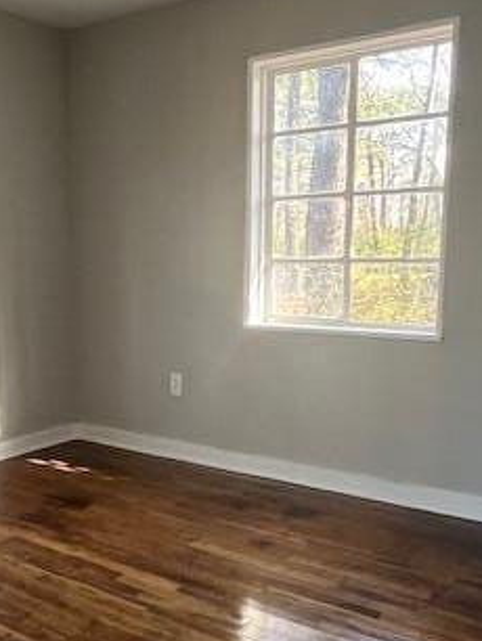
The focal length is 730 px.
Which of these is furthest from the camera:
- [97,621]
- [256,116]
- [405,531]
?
[256,116]

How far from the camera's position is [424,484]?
3.67 metres

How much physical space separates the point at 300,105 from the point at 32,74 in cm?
171

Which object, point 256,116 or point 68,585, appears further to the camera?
point 256,116

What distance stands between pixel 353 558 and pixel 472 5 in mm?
2454

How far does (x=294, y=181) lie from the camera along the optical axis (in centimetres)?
404

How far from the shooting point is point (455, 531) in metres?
3.37

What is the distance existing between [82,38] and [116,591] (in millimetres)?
3511

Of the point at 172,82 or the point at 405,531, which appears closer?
the point at 405,531

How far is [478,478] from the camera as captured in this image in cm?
353

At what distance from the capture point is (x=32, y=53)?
4.49 m

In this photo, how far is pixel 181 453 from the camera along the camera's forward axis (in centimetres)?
444

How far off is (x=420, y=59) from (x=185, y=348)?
196 centimetres

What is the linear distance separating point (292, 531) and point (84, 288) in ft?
7.60

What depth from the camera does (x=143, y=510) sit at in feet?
11.5

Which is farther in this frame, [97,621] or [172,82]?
[172,82]

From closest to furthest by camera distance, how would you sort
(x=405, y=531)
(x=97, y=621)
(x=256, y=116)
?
(x=97, y=621)
(x=405, y=531)
(x=256, y=116)

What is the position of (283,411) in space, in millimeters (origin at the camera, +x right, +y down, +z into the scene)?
(228, 515, 4059)

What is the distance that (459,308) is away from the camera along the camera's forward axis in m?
3.55

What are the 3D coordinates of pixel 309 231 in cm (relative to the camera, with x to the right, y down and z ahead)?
(35, -46, 400)

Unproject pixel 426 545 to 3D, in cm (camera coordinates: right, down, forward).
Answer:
(79, 98, 318)

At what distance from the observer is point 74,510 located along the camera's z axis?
137 inches

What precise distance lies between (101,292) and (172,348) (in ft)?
2.23
